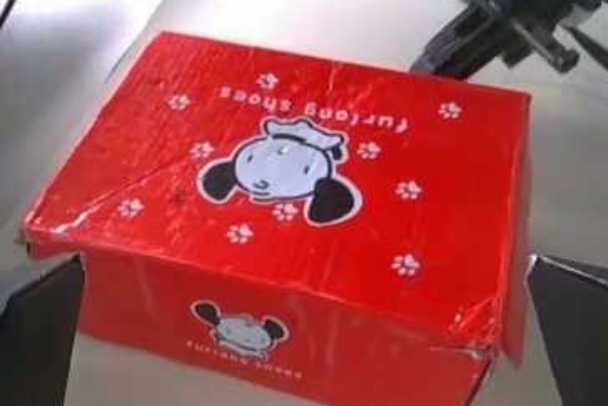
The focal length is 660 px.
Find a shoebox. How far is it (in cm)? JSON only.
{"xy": [296, 224], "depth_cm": 28.3}
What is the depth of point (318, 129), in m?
0.318
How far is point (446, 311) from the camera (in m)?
0.255
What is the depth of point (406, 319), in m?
0.254
